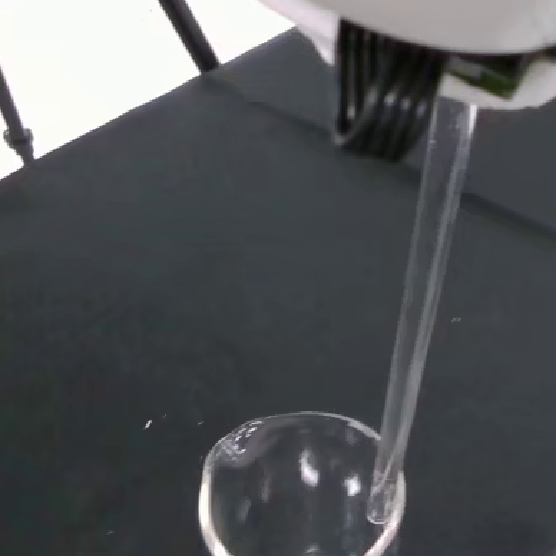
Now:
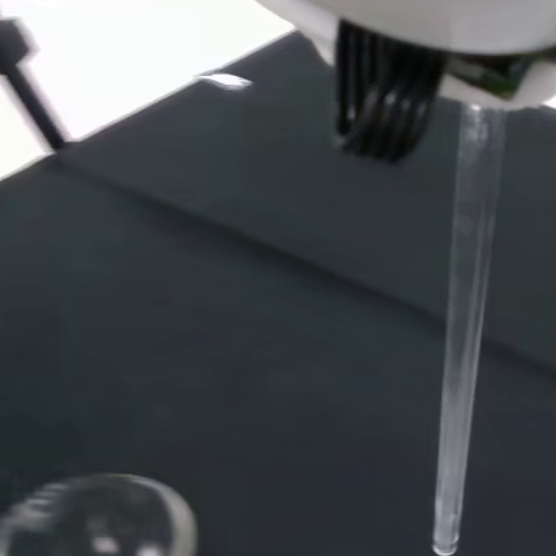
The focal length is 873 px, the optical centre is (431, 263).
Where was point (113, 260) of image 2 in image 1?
[272, 183]
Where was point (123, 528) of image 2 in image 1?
[334, 457]
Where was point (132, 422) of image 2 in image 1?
[304, 347]
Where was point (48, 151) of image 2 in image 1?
[197, 71]
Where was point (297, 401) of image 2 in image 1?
[469, 334]
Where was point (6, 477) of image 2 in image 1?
[185, 399]
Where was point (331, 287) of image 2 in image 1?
[495, 216]
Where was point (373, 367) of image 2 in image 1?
[546, 301]
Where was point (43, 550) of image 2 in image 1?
[251, 476]
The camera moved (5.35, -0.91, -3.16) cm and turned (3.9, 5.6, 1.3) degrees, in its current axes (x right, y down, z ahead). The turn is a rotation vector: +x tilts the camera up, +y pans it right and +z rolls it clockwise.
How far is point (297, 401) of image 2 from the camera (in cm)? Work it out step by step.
Same point in image 1: (469, 334)
Lens distortion: small
Without the rotation = (469, 334) rotated by (-3.9, -5.6, -1.3) degrees = (386, 394)
Parallax in x = 386 - 297 = 89 px
Pixels from centre = 386 - 431 = -45 px
Depth = (focal length × move right - pixels from centre × move ahead) / parallax = (873 × 5.35 - (-45) × (-3.16)) / 89 = (4670.55 - 142.2) / 89 = 4528.35 / 89 = 50.9 cm
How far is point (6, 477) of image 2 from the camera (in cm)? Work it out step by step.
Same point in image 1: (185, 399)
Lens distortion: too large to triangulate
Depth ≈ 45.4 cm
